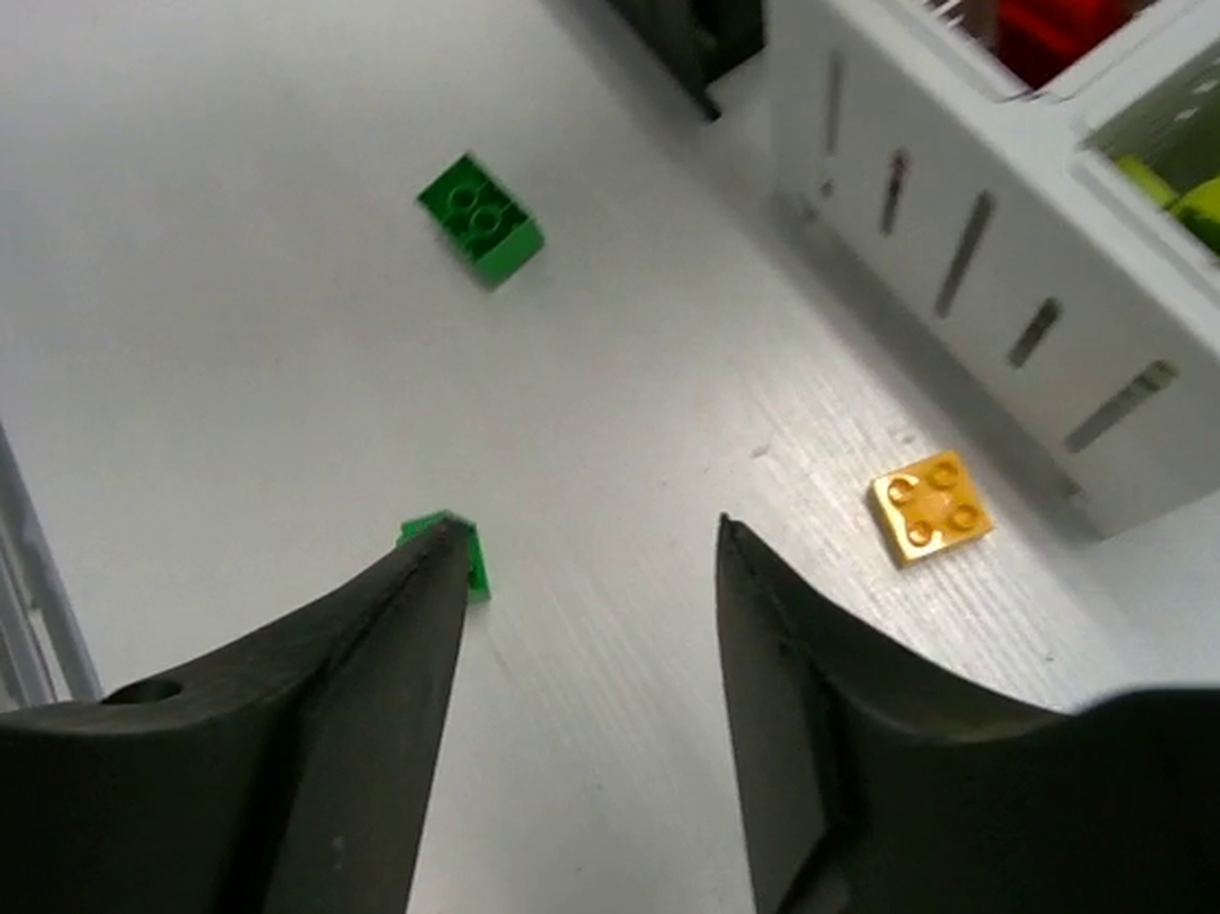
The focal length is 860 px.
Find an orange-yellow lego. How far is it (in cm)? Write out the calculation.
Pixel: (928, 504)
Endpoints: (885, 524), (974, 489)
Size in the image = sqrt((974 - 885)^2 + (524 - 489)^2) = 96 px
Real size ≈ 3.3 cm
Distance from the camera = focal length * real size / size in the image = 860 * 3.3 / 96 = 29.6 cm
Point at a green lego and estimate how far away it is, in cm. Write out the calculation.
Pixel: (490, 230)
Endpoints: (441, 174), (521, 264)
Size in the image = sqrt((521 - 441)^2 + (264 - 174)^2) = 120 px
Real size ≈ 5.3 cm
Distance from the camera = focal length * real size / size in the image = 860 * 5.3 / 120 = 38.0 cm
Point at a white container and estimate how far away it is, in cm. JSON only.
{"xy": [1129, 350], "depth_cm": 21.6}
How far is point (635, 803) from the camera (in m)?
0.311
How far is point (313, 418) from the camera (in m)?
0.377
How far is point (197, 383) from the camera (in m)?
0.394
